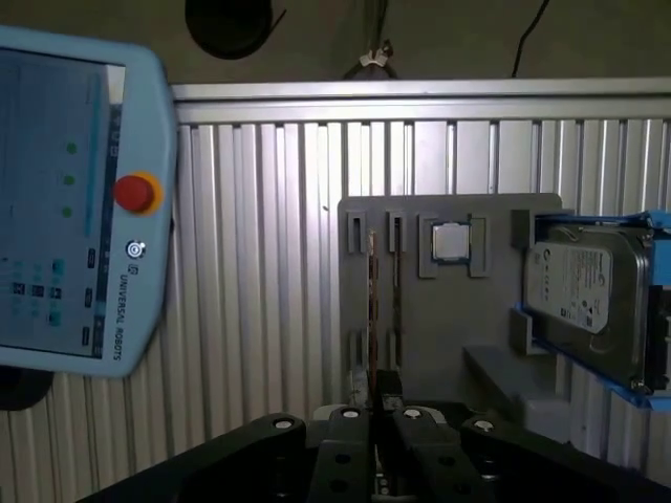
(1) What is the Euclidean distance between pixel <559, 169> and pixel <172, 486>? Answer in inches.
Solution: It comes to 16.0 inches.
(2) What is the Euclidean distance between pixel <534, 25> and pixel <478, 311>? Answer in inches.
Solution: It comes to 41.1 inches.
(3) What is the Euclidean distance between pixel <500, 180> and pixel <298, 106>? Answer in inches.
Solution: It comes to 7.9 inches.
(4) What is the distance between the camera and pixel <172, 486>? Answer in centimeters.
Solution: The depth is 7.8 centimeters.
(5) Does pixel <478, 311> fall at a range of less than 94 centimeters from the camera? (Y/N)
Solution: Y
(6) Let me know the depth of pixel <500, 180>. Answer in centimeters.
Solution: 38.3 centimeters.
